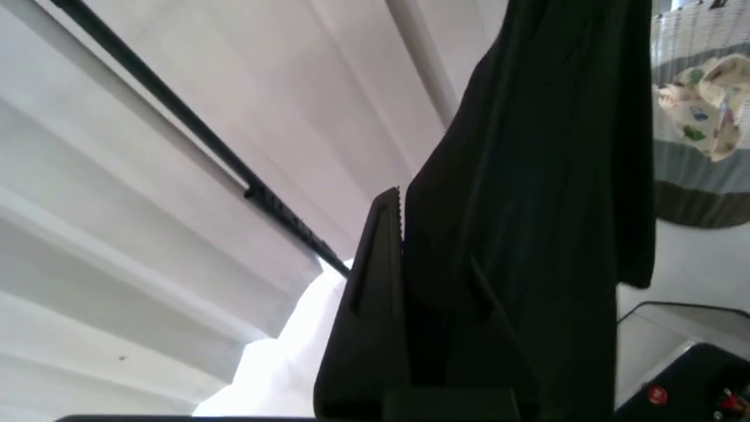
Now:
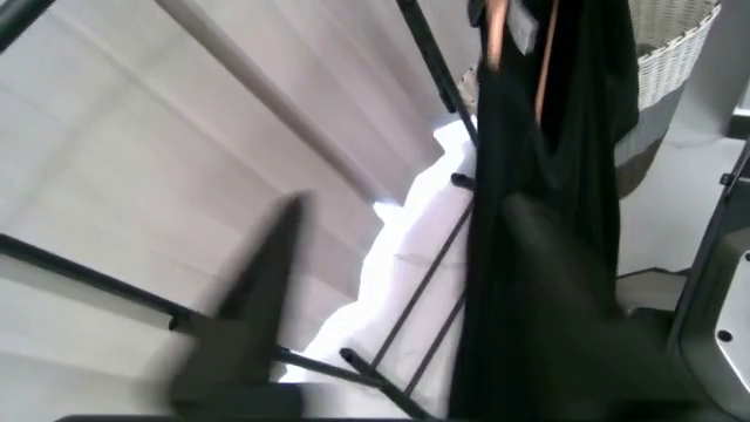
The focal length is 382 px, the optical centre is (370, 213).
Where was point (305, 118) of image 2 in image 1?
[420, 34]
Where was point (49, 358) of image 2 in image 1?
[127, 188]
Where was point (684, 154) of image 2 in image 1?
out of view
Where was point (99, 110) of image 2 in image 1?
out of view
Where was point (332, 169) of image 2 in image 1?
[426, 97]
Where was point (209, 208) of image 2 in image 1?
[299, 96]
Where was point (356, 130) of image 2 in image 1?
[465, 64]
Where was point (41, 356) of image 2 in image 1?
[121, 184]
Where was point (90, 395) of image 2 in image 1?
[151, 233]
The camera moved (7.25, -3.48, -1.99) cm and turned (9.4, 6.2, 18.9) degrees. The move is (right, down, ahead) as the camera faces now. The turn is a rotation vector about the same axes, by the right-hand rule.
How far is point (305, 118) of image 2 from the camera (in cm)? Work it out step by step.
Match in image 1: (420, 34)
Lens distortion: small
Without the rotation = (420, 34) rotated by (-9.4, -6.2, -18.9) degrees = (330, 105)
Shift in x = 330 - 305 = 25 px
Pixels from centre = 330 - 370 = -40 px
Depth = (focal length × move right - pixels from centre × move ahead) / shift = (382 × 7.25 - (-40) × (-1.99)) / 25 = (2769.5 - 79.6) / 25 = 2689.9 / 25 = 107.6 cm
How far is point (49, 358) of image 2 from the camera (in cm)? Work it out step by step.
Match in image 1: (127, 188)
Lens distortion: small
Without the rotation = (127, 188) rotated by (-9.4, -6.2, -18.9) degrees = (75, 346)
Shift in x = 75 - 49 = 26 px
Pixels from centre = 75 - 370 = -295 px
Depth = (focal length × move right - pixels from centre × move ahead) / shift = (382 × 7.25 - (-295) × (-1.99)) / 26 = (2769.5 - 587.05) / 26 = 2182.45 / 26 = 83.9 cm
